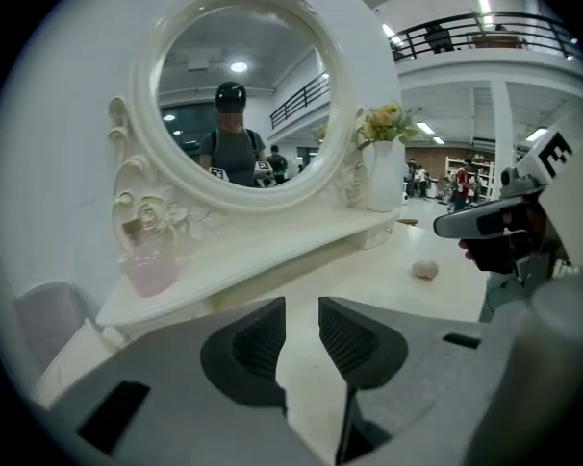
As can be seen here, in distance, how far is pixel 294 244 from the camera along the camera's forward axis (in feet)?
0.874

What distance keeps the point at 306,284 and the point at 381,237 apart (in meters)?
0.260

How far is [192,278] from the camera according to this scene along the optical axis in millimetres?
195

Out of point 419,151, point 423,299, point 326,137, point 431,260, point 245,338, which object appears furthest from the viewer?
point 419,151

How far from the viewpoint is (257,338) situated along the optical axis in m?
0.075

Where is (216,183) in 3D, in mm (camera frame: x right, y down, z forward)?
(-135, -87, 239)

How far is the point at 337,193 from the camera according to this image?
40.1 centimetres

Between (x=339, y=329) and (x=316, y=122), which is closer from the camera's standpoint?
(x=339, y=329)

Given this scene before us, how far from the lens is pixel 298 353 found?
0.166 meters

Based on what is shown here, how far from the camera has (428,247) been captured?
1.066ft

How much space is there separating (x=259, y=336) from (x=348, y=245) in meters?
0.381

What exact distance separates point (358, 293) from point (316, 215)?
0.221 m

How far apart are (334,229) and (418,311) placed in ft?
0.748

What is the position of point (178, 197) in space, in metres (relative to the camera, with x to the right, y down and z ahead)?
(-0.203, -0.062, 0.221)

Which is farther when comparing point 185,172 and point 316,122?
point 316,122

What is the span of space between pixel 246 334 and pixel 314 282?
0.241 meters

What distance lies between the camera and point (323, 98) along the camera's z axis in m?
3.034

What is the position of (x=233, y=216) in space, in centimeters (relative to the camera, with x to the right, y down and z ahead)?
(-11.7, -3.2, 28.2)

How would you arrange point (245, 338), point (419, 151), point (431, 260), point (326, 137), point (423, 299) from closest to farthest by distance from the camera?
1. point (245, 338)
2. point (423, 299)
3. point (431, 260)
4. point (326, 137)
5. point (419, 151)

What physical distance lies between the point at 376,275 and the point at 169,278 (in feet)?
1.243

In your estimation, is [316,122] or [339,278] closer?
[339,278]

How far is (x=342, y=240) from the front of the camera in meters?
0.436

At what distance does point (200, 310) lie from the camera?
0.190m
